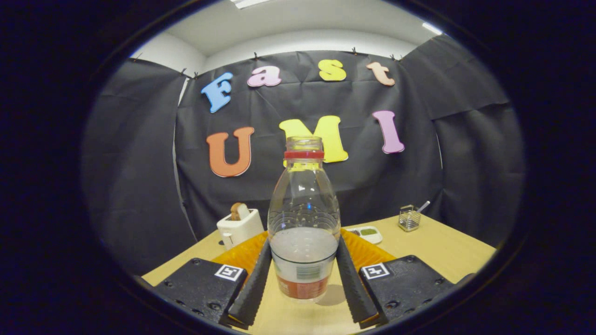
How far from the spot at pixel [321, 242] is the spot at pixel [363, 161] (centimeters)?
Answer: 77.0
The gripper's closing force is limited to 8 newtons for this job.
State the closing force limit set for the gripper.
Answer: The closing force limit is 8 newtons.
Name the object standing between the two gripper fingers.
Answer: It is a clear plastic bottle.
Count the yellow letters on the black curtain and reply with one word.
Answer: Two
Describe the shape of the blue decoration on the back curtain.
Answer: It is shaped like a capital letter F.
